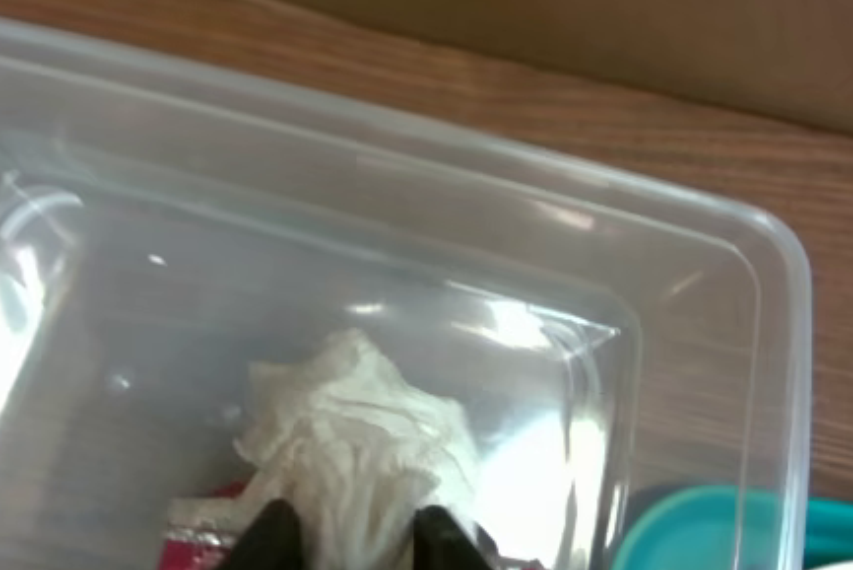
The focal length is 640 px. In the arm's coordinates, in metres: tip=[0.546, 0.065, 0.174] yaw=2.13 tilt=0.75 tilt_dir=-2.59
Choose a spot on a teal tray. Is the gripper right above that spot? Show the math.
Teal tray: pixel (674, 561)
Where the gripper would land: (352, 531)
Gap right in the image ≈ 0.128 m
Gap up in the image ≈ -0.019 m
Image right, in the arm's axes = (cos(yaw), sin(yaw)) = (cos(2.13), sin(2.13)) = (-0.531, 0.848)
Image up, in the arm's axes = (-sin(yaw), cos(yaw)) = (-0.848, -0.531)
Move = gap right × image right + gap up × image up = 0.128 × (-0.531, 0.848) + (-0.019) × (-0.848, -0.531) = (-0.052, 0.119) m
Target = tip + move = (0.546, 0.065) + (-0.052, 0.119) = (0.494, 0.184) m
Distance to move = √((-0.052)² + 0.119²) = 0.130 m
Lined up (within 0.02 m)? 0.130 ≥ 0.02, so no
